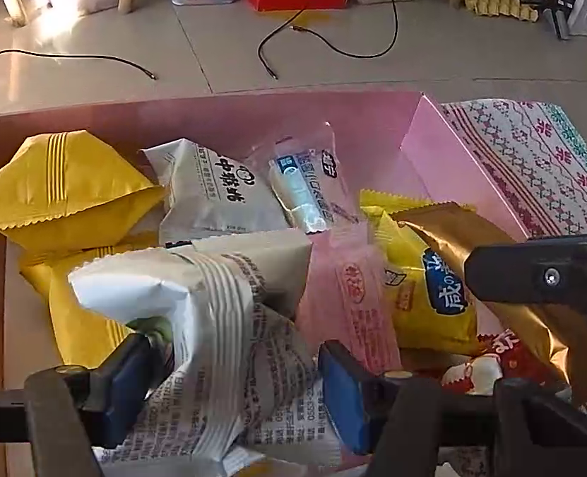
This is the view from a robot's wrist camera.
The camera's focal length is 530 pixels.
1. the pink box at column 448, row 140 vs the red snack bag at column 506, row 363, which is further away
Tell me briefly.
The pink box, by depth.
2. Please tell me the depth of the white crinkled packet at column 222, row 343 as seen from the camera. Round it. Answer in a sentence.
I'd say 5 inches.
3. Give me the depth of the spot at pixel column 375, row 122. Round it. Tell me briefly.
12 inches.
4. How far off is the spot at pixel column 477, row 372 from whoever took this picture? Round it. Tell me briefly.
Somewhere near 8 inches.
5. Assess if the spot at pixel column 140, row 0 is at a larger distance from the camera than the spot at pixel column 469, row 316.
yes
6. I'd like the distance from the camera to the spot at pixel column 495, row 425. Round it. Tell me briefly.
Maybe 3 inches.
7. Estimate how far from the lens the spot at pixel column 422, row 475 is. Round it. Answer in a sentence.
I'd say 3 inches.
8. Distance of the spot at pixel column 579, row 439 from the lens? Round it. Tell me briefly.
About 3 inches.
